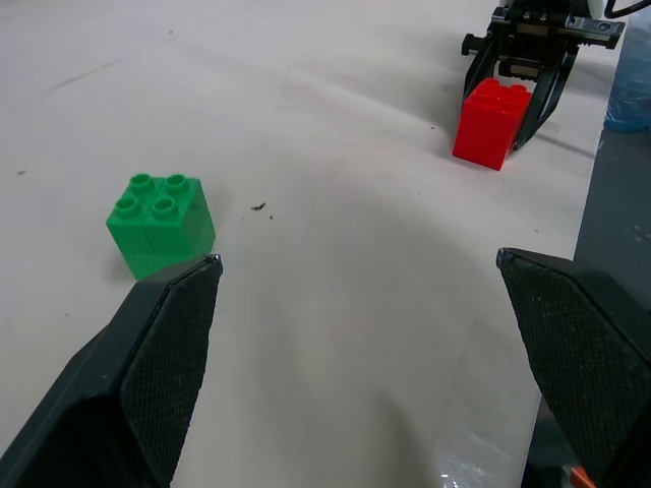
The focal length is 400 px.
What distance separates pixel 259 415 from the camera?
138 mm

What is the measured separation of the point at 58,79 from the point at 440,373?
1.214 feet

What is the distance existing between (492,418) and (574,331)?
0.275ft

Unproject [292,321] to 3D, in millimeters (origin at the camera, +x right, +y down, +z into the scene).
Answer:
(-14, 32, 167)

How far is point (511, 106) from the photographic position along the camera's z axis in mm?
221

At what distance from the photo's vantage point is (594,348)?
0.220 ft

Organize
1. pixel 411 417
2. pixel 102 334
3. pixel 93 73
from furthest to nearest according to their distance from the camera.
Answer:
1. pixel 93 73
2. pixel 411 417
3. pixel 102 334

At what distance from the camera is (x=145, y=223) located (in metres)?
0.16

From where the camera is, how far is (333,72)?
0.33 metres

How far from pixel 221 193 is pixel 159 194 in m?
0.06

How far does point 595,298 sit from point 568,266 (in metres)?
0.01

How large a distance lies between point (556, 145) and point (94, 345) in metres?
0.28

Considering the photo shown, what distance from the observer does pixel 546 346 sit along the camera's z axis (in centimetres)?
8.1

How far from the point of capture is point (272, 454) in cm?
12.9

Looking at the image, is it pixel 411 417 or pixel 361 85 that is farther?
pixel 361 85

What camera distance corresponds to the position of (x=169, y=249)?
0.554ft

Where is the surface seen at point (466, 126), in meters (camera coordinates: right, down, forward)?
(0.082, -0.069, 0.233)

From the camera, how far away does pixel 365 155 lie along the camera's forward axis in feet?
0.83

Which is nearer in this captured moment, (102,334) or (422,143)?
(102,334)

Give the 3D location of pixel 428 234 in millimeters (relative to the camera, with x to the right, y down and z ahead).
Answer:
(52, -5, 204)

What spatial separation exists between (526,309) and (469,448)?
0.233ft

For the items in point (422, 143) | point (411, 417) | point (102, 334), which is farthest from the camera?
point (422, 143)

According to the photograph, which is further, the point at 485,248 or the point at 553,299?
the point at 485,248
